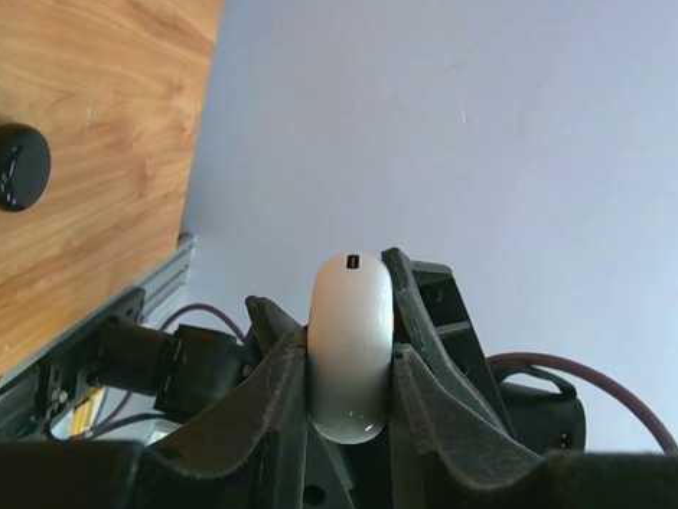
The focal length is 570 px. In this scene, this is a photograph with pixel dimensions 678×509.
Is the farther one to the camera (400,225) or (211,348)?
(400,225)

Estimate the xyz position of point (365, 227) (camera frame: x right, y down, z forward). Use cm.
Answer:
(3.8, -3.9, 81.6)

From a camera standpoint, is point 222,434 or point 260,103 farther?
point 260,103

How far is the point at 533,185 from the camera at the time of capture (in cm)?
78.6

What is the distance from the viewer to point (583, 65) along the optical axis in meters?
0.746

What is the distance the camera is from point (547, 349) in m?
0.845

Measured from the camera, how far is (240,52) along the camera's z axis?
767 mm

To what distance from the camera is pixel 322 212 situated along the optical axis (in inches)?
32.05

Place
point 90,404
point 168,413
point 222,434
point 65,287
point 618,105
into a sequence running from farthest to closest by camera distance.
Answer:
point 618,105
point 90,404
point 168,413
point 65,287
point 222,434

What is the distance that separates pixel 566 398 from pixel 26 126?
32.7 cm

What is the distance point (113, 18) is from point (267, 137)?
0.392 m

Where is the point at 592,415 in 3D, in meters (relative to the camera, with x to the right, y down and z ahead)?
(0.395, 0.252, 0.859)

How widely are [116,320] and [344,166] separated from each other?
0.390 metres

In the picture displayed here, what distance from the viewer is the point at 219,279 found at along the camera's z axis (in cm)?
84.6

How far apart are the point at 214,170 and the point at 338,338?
715 millimetres

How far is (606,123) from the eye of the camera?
0.760 m

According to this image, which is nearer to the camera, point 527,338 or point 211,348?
point 211,348

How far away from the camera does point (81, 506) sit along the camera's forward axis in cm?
3.4

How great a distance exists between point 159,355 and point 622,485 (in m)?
0.515

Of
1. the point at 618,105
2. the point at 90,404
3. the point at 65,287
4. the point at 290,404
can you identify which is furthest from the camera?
the point at 618,105

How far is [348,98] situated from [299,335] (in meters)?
0.675

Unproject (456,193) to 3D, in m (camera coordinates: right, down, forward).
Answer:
(0.166, -0.085, 0.796)

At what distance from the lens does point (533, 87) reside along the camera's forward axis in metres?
0.756
